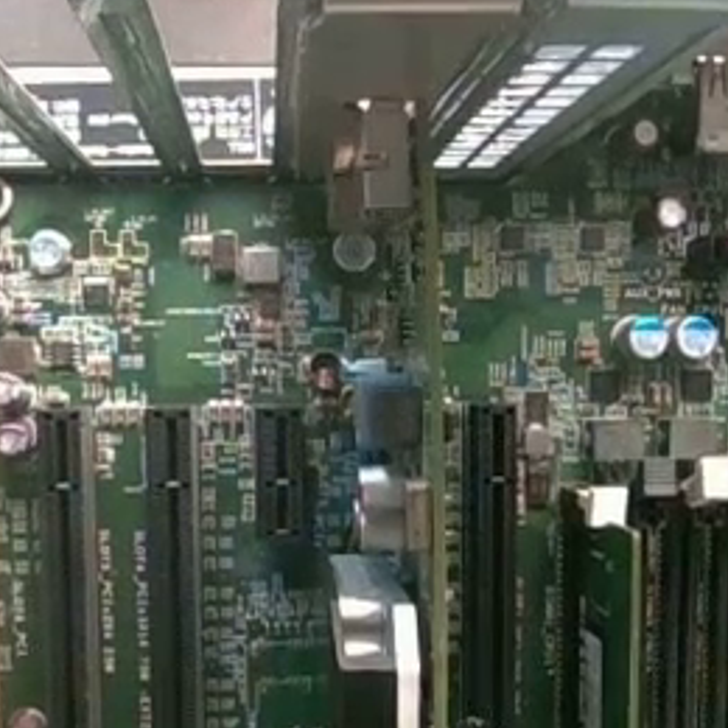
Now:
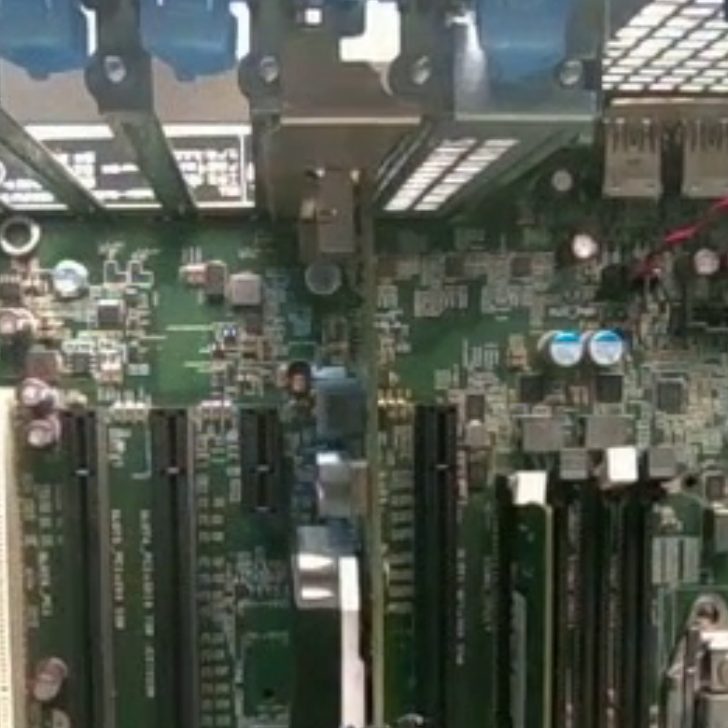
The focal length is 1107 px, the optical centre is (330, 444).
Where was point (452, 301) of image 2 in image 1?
[509, 279]
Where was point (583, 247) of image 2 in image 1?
[671, 214]
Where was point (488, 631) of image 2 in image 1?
[551, 675]
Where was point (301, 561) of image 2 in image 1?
[335, 606]
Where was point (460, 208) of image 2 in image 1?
[521, 167]
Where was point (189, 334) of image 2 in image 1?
[192, 319]
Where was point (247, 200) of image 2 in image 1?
[263, 157]
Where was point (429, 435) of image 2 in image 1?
[482, 441]
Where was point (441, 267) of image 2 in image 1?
[495, 239]
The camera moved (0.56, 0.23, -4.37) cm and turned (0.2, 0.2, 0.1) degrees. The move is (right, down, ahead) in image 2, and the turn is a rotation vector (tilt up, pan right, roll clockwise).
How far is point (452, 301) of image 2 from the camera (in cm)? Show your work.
Match in image 1: (509, 279)
Lens distortion: small
With the camera's turn undone = (509, 279) rotated by (-0.2, -0.2, -0.1) degrees = (505, 283)
Shift in x = 505 - 452 = 53 px
Pixels from centre = 505 - 330 = 175 px
Depth = (focal length * move right - pixels from centre * move ahead) / shift = (1107 * 0.56 - 175 * (-4.37)) / 53 = (619.92 - (-764.75)) / 53 = 1384.67 / 53 = 26.1 cm
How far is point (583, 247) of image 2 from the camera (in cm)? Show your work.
Match in image 1: (671, 214)
Lens distortion: small
With the camera's turn undone = (671, 214) rotated by (-0.2, -0.2, -0.1) degrees = (666, 218)
Shift in x = 666 - 583 = 83 px
Pixels from centre = 666 - 330 = 336 px
Depth = (focal length * move right - pixels from centre * move ahead) / shift = (1107 * 0.56 - 336 * (-4.37)) / 83 = (619.92 - (-1468.32)) / 83 = 2088.24 / 83 = 25.2 cm
